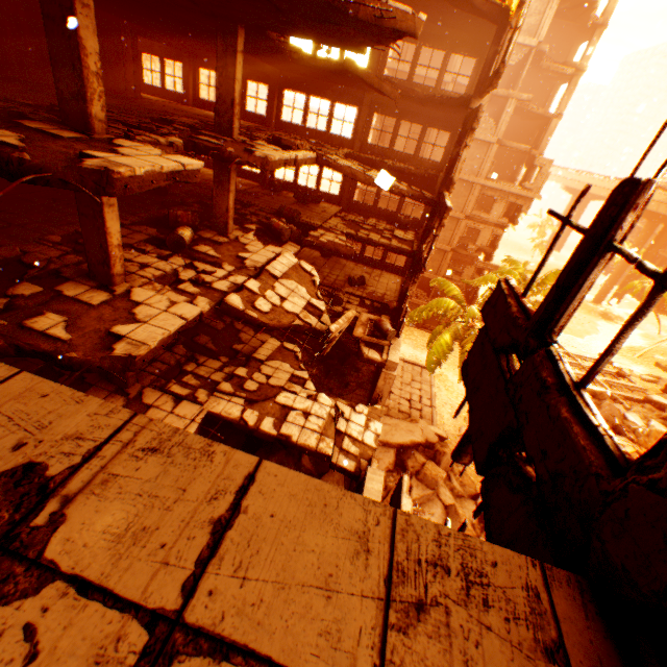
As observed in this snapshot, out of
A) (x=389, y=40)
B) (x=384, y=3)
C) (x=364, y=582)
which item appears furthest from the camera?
(x=389, y=40)

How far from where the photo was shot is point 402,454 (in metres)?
19.3

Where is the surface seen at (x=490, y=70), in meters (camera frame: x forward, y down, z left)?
(11.49, -9.07, -5.40)

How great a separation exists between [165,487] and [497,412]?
247cm

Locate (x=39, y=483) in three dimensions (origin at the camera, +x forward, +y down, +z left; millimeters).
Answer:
(1086, 487, 959)

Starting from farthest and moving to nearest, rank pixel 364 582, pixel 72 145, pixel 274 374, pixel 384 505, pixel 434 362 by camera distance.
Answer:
pixel 434 362
pixel 274 374
pixel 72 145
pixel 384 505
pixel 364 582

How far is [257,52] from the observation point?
12445 mm

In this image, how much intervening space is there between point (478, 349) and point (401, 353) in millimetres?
28357

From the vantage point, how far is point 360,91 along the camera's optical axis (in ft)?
55.2

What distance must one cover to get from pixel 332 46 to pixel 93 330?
28.5 ft

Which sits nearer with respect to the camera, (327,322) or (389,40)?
(389,40)

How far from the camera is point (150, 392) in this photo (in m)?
9.15

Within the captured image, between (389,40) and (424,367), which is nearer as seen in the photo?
(389,40)

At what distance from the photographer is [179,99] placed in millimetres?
19250

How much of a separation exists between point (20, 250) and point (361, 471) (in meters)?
9.99

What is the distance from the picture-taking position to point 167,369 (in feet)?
33.0

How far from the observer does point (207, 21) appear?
9.61 m

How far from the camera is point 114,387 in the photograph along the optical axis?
9023mm

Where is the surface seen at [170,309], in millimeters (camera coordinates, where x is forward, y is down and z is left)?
(7215, -530, 3529)

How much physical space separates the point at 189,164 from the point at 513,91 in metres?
31.4

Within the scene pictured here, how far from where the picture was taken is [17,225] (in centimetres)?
896

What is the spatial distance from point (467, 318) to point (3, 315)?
58.9 feet

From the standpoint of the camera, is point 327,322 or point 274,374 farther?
point 274,374
